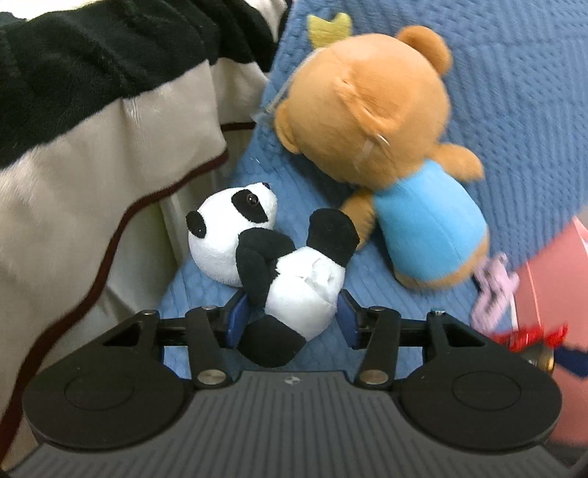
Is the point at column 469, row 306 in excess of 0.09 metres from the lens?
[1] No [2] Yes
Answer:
2
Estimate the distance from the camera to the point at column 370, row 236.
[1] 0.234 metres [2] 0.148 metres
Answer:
1
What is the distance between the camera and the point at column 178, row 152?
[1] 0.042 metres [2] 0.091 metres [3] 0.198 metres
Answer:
3
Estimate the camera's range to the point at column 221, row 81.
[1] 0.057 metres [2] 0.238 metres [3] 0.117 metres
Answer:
2
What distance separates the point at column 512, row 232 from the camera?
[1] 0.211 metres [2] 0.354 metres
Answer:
1
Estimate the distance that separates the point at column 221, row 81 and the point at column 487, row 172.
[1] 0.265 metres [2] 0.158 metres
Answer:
1
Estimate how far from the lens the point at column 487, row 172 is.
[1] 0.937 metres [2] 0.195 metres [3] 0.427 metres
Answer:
2
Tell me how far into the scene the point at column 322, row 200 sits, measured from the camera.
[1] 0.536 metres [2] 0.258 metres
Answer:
2
